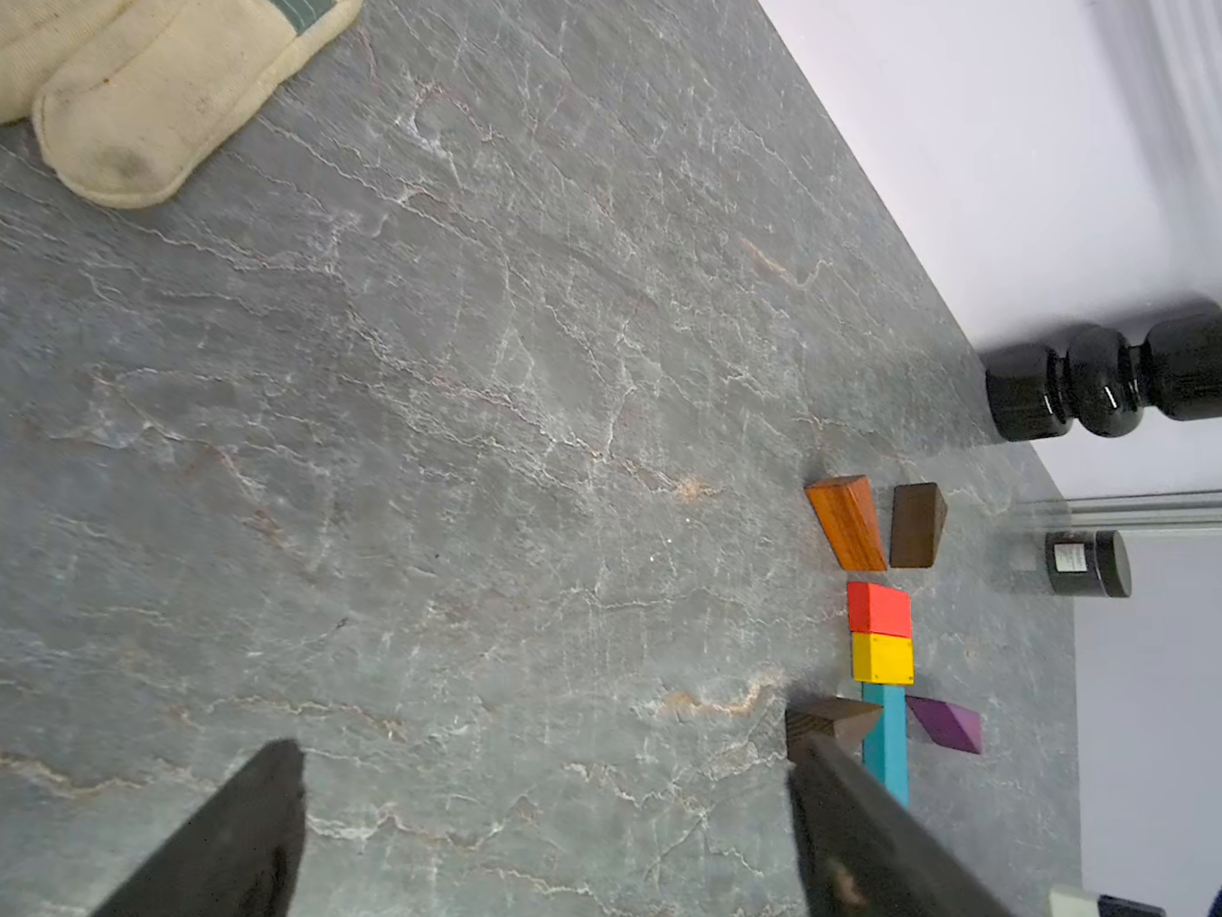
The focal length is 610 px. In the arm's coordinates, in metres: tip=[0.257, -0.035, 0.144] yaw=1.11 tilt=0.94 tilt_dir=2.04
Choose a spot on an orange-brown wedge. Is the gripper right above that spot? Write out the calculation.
Orange-brown wedge: at (847, 520)
Where the gripper would land: (278, 676)
Gap right in the picture ≈ 0.336 m
Gap up in the picture ≈ 0.064 m
Picture right, in the arm's axes = (cos(yaw), sin(yaw)) = (cos(1.11), sin(1.11)) = (0.445, 0.896)
Picture up, in the arm's axes = (-sin(yaw), cos(yaw)) = (-0.896, 0.445)
Move = gap right × picture right + gap up × picture up = 0.336 × (0.445, 0.896) + 0.064 × (-0.896, 0.445) = (0.092, 0.330) m
Goal = tip + move = (0.257, -0.035) + (0.092, 0.330) = (0.349, 0.295) m
Distance to move = √(0.092² + 0.330²) = 0.343 m
Lined up (within 0.02 m)? 0.343 ≥ 0.02, so no
